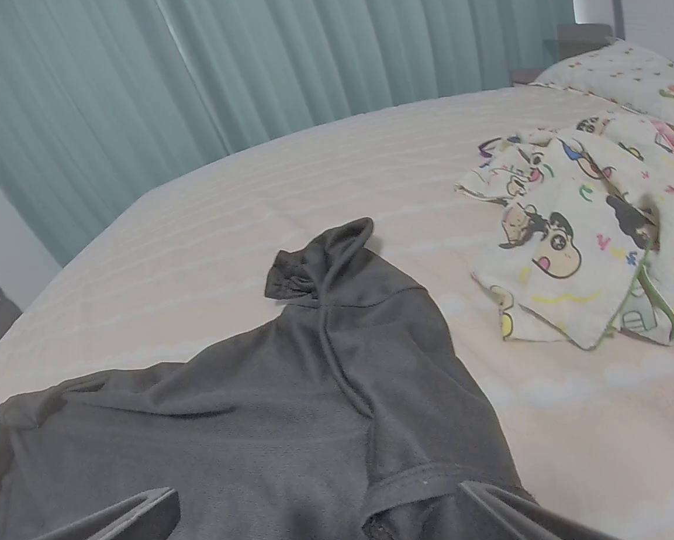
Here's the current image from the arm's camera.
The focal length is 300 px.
Pixel (394, 434) or pixel (391, 80): which one is farther away from the camera? Tell me briefly. Given pixel (394, 434) and pixel (391, 80), the farther one from the lens is pixel (391, 80).
Of pixel (380, 97) and pixel (256, 156), which sits deeper in the scene? Tell me briefly. Of pixel (380, 97) and pixel (256, 156), the one farther from the camera is pixel (380, 97).
Pixel (475, 498) vs pixel (142, 400), which is nearer the lens? Tell me briefly. Pixel (475, 498) and pixel (142, 400) differ in depth, and the closer of them is pixel (475, 498).
How far back from the lens is pixel (526, 361) in m? Tell me briefly. Measured from the camera, pixel (526, 361) is 0.153 m away.
Please determine how far apart pixel (394, 434) and pixel (475, 498) are. [m] Tell me briefly. Taking depth into account, pixel (394, 434) and pixel (475, 498) are 0.052 m apart.
Not the pixel distance, the real one: how far is pixel (380, 97) from pixel (142, 400) in m? Tell me briefly. Taking depth into account, pixel (380, 97) and pixel (142, 400) are 1.450 m apart.
Measure the straight-line distance from pixel (526, 361) to pixel (256, 156). [m] Tell me briefly. Between pixel (526, 361) and pixel (256, 156), the distance is 0.918 m.
